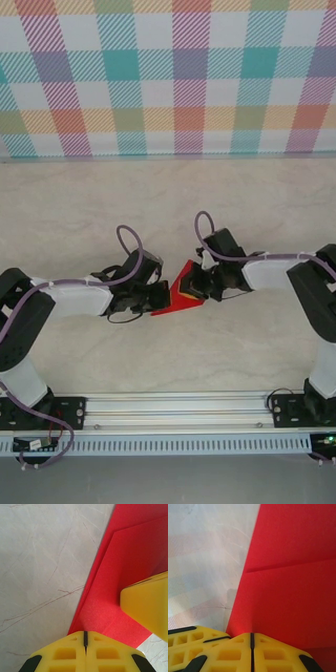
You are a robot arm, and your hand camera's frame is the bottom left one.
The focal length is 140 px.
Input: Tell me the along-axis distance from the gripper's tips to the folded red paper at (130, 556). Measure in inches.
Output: 1.6 in in the pointing direction.
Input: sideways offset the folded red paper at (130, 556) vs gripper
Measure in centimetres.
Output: Maybe 3.4 cm to the right.
